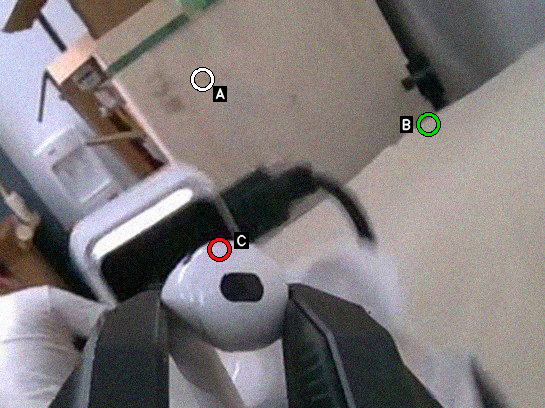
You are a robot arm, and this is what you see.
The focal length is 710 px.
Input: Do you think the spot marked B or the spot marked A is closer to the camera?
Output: spot marked B
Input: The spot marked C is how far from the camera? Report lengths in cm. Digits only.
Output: 10.5
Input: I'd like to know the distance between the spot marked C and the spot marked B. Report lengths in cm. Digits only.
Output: 81.2
